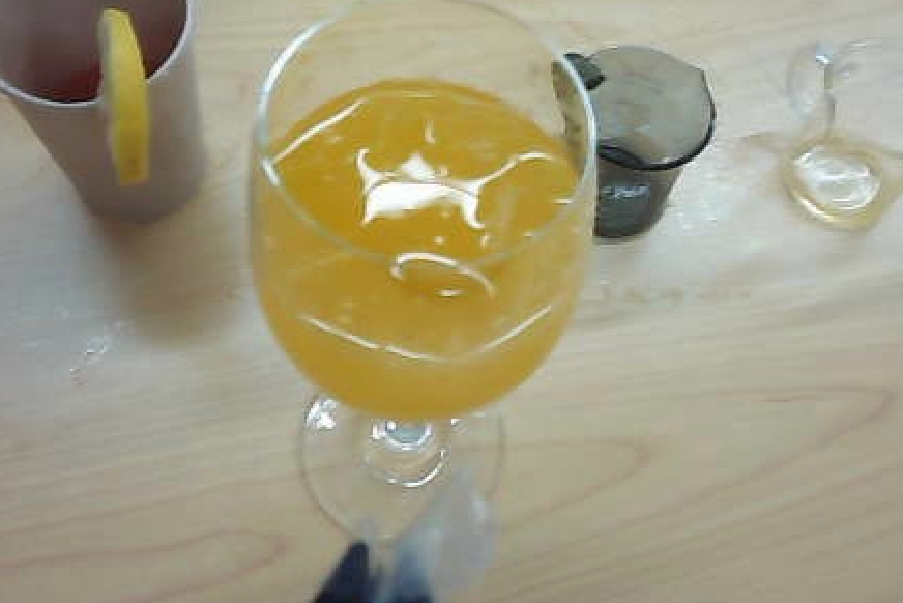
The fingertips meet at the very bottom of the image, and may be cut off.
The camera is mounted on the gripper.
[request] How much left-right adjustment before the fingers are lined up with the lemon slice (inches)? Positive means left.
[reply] +3.6
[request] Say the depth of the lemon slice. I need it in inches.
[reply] 10.7
